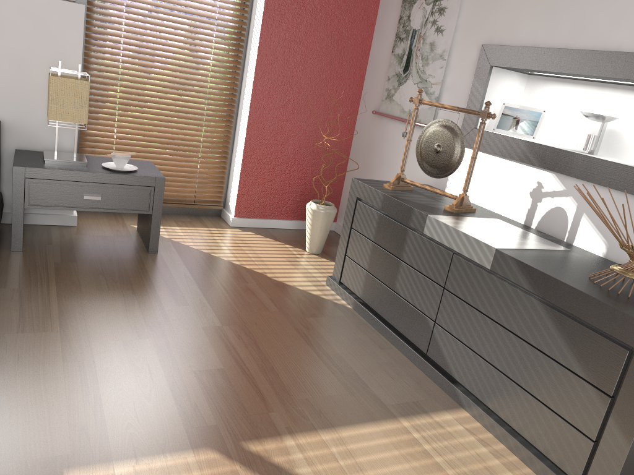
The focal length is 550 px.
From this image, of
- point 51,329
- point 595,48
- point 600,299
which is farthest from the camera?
point 595,48

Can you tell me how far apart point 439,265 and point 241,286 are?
1.05m

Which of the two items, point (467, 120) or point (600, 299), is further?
point (467, 120)

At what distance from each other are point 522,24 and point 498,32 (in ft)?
0.49

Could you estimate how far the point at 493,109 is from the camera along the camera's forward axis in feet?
9.29

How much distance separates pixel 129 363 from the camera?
193 centimetres

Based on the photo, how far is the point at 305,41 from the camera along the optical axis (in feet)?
11.5

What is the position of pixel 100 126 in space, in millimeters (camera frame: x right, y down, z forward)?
(-1333, -685, 3382)

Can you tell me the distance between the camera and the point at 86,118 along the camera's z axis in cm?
275

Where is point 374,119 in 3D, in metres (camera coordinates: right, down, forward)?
(0.38, -0.79, 3.67)

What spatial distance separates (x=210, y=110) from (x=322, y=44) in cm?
85

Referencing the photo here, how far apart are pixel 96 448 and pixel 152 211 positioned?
62.7 inches

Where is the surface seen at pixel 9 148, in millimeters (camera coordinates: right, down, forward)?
(-1628, -474, 2909)

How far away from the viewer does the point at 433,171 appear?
2.60 metres

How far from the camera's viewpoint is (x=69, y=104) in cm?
269

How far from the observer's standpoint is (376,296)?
260cm

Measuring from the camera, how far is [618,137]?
7.91 feet

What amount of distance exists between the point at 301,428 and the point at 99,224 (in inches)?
81.8

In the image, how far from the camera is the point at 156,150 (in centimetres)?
353

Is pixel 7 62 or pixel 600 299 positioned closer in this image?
pixel 600 299

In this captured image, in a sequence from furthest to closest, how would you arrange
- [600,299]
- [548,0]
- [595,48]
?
[548,0] > [595,48] > [600,299]

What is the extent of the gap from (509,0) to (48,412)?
261 centimetres
